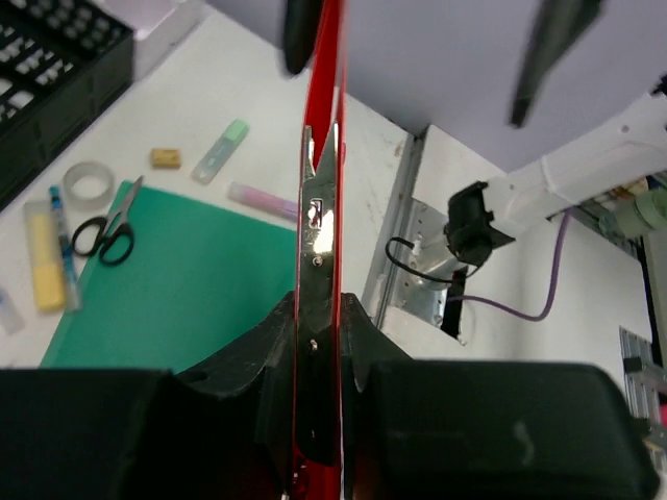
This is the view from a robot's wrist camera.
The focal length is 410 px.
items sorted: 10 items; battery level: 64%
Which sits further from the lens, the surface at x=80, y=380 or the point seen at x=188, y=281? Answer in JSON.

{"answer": "point seen at x=188, y=281"}

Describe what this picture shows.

A wrist or gripper camera looks past dark gripper parts and a red-edged strip at a white table with a green mat or sheet, scissors, a tape roll and other small stationery, beside a white robot arm with cables.

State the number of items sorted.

10 items

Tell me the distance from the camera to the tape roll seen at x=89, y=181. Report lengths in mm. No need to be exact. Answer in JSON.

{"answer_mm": 443}

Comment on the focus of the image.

The image is somewhat soft, with blur on the dark parts nearest the top edge.

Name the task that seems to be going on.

Possibly handling or sorting stationery

